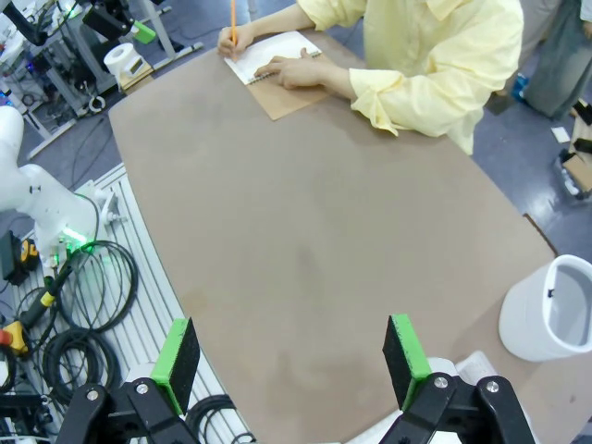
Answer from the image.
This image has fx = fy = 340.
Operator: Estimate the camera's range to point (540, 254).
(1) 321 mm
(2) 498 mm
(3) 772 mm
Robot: (2)
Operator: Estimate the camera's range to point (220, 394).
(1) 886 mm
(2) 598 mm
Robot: (2)
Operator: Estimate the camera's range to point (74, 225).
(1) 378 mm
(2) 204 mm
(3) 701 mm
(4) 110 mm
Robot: (3)
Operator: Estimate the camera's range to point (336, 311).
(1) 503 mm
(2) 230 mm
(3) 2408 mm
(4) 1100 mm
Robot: (1)
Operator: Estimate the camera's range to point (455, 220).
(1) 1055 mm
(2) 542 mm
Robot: (2)
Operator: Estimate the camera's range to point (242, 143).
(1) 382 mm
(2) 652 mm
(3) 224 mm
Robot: (2)
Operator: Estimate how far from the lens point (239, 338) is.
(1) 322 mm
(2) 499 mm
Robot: (2)
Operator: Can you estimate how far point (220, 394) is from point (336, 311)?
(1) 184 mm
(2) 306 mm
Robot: (2)
